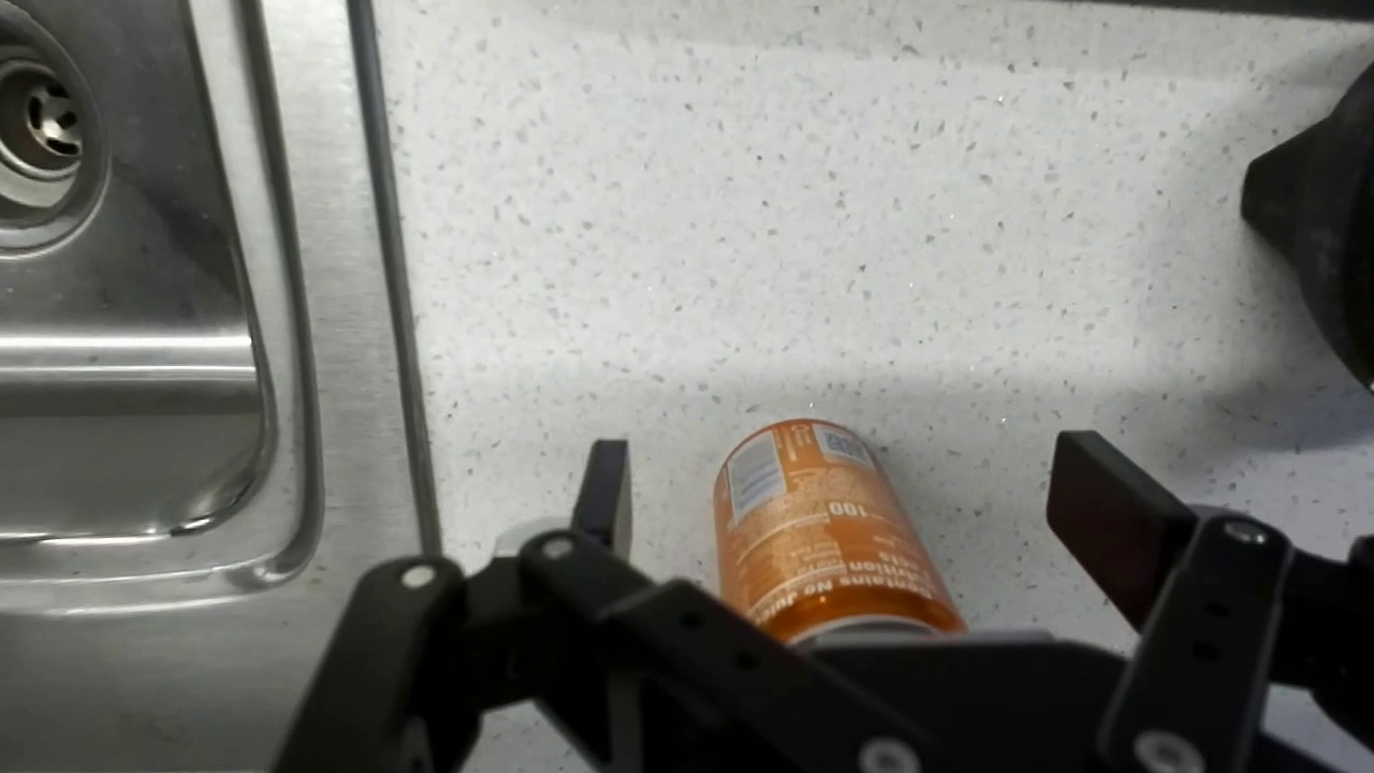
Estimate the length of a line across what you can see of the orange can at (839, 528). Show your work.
Real size ≈ 5.2 cm
Opposite edges: (716, 537), (911, 523)
Size in pixels = √((911 - 716)² + (537 - 523)²) = 196 px
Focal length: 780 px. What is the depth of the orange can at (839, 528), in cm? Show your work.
Distance = focal length × real size / size in pixels = 780 × 5.2 / 196 = 20.7 cm
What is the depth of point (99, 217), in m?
0.357
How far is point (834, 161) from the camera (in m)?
0.225
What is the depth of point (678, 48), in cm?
21.4
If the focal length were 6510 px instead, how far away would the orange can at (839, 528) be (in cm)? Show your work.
Distance = focal length × real size / size in pixels = 6510 × 5.2 / 196 = 172.7 cm
